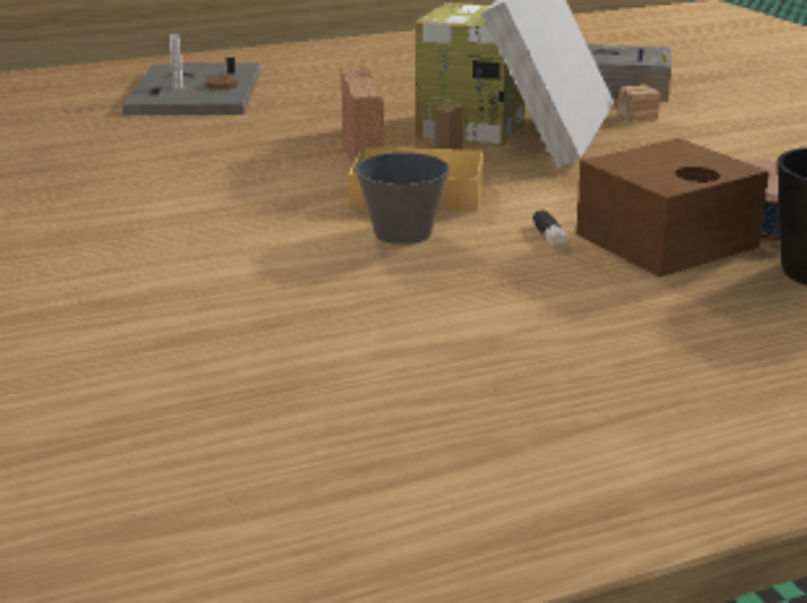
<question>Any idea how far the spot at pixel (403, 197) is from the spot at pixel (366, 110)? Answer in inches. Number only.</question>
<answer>6.4</answer>
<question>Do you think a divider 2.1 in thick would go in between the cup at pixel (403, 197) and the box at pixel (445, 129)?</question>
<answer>Yep.</answer>
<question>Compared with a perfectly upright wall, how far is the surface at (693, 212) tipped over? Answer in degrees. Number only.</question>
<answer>0</answer>
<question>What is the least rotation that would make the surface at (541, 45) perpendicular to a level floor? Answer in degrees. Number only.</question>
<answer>28</answer>
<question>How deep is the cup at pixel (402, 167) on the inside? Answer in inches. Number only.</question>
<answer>2.0</answer>
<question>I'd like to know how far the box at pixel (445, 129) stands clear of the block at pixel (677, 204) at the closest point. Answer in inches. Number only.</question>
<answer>6.7</answer>
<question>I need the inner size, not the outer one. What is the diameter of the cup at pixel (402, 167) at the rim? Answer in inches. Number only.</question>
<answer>2.6</answer>
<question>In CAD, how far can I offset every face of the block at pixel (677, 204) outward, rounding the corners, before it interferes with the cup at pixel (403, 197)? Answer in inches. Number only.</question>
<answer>3.7</answer>
